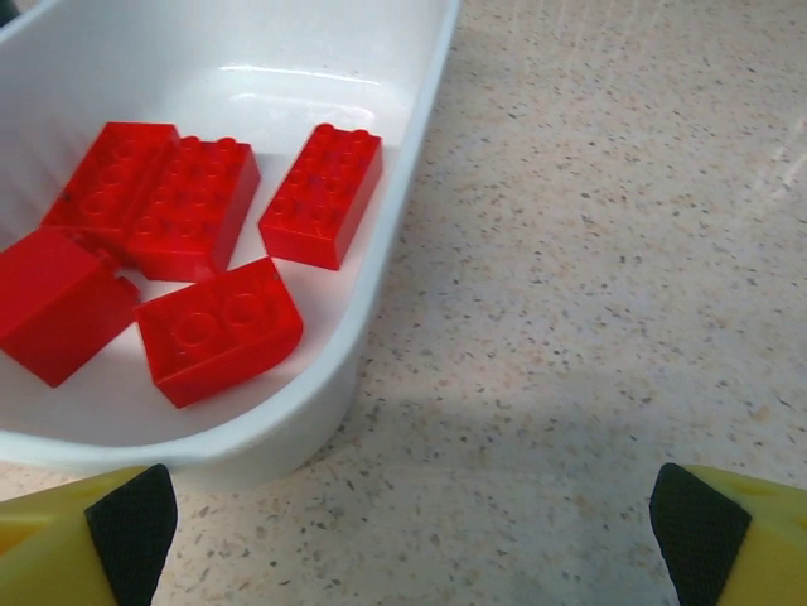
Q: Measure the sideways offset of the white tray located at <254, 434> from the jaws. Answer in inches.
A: left by 1.2 inches
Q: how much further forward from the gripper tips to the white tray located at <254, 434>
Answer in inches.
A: 0.2 inches
